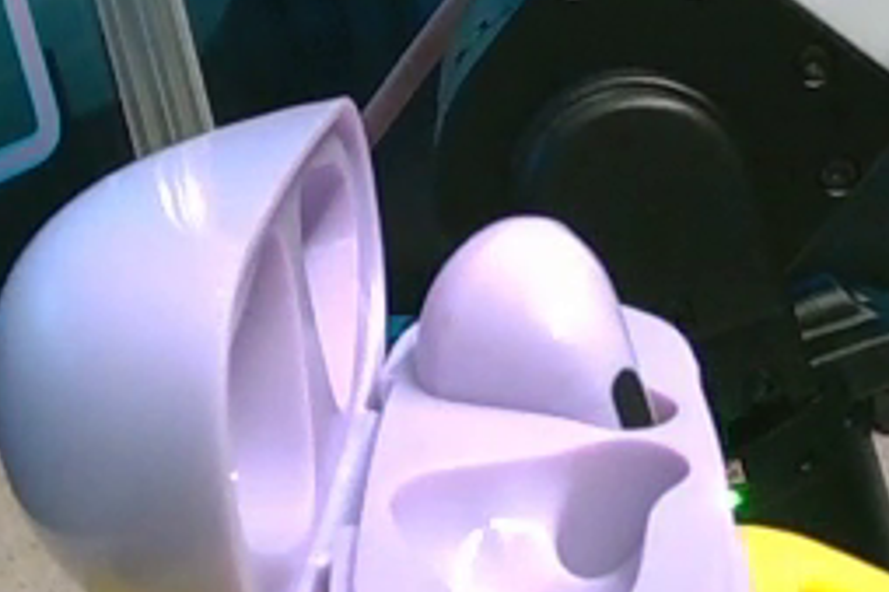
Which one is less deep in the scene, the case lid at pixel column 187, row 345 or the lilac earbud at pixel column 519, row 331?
the case lid
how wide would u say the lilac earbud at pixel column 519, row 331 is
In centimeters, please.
1.2 cm
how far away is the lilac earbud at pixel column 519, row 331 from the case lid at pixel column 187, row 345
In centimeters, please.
2.6 cm
